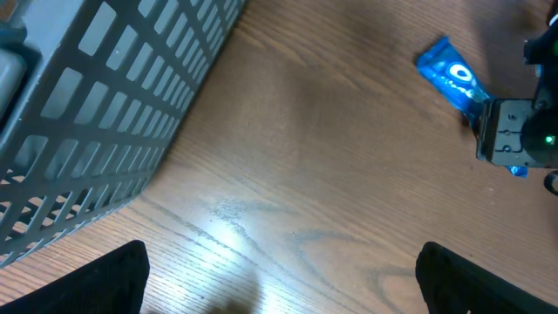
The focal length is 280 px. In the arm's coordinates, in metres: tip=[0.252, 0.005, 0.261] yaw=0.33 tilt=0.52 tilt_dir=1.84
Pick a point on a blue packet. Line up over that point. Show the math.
Blue packet: at (442, 66)
Going straight down, the gripper lands at: (272, 197)
Gap right in the picture ≈ 0.214 m
Gap up in the picture ≈ 0.169 m
Picture right, in the arm's axes = (cos(yaw), sin(yaw)) = (cos(0.33), sin(0.33)) = (0.946, 0.324)
Picture up, in the arm's axes = (-sin(yaw), cos(yaw)) = (-0.324, 0.946)
Move = gap right × picture right + gap up × picture up = 0.214 × (0.946, 0.324) + 0.169 × (-0.324, 0.946) = (0.148, 0.229) m
Target = tip + move = (0.252, 0.005) + (0.148, 0.229) = (0.400, 0.234) m
Distance to move = √(0.148² + 0.229²) = 0.273 m
Lined up to begin with (within 0.02 m)? 0.273 ≥ 0.02, so no
